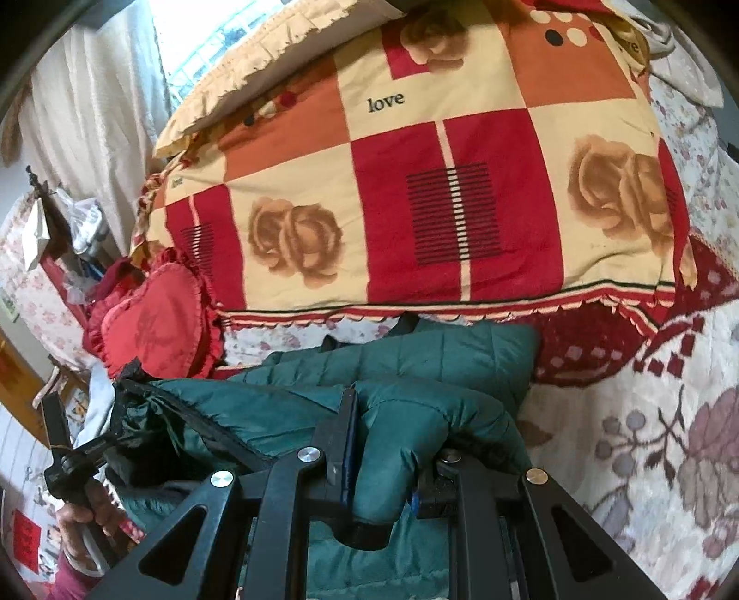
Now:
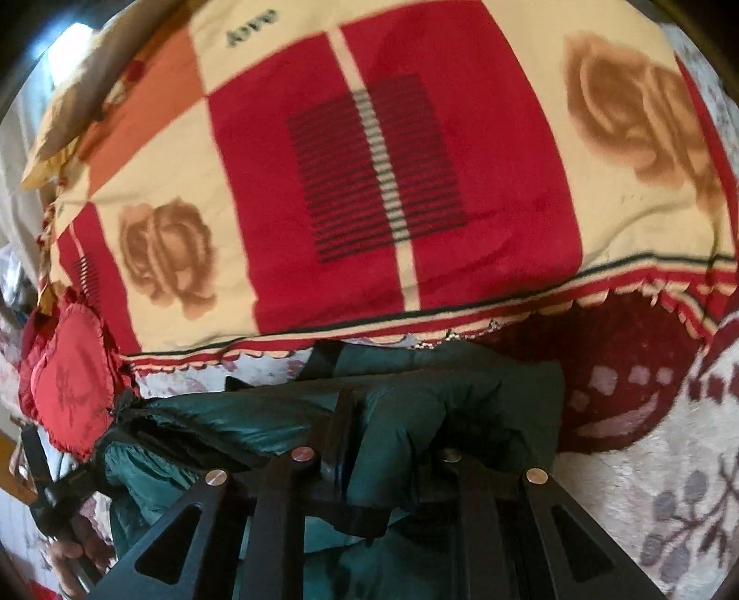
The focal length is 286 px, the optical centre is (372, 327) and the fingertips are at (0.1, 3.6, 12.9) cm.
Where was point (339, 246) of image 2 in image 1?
[429, 257]
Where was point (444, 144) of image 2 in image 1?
[494, 206]
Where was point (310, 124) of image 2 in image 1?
[420, 182]
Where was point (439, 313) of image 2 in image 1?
[480, 304]
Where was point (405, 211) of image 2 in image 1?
[468, 243]
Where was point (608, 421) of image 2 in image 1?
[573, 373]
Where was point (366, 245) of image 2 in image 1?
[445, 259]
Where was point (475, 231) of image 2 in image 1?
[504, 259]
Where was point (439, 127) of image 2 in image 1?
[493, 197]
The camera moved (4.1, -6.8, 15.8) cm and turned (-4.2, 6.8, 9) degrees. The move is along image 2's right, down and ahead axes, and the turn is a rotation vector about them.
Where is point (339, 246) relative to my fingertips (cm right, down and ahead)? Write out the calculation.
Same point in image 1: (429, 257)
Lens distortion: too large to triangulate
Depth ≈ 21.6 cm
Right of the camera ≈ -2.6 cm
Down from the camera ≈ -6.3 cm
Offset = (right, down, depth) − fingertips = (-2.6, -6.3, 21.6) − (0.1, 3.6, 12.9) = (-2.7, -9.9, 8.7) cm
Between the fingers? no
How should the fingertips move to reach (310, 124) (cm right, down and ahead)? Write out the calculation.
Same point in image 1: (420, 182)
Lens distortion: too large to triangulate
Depth ≈ 18.3 cm
Right of the camera ≈ -5.0 cm
Down from the camera ≈ -16.3 cm
Offset = (right, down, depth) − fingertips = (-5.0, -16.3, 18.3) − (0.1, 3.6, 12.9) = (-5.1, -19.9, 5.4) cm
Between the fingers? no
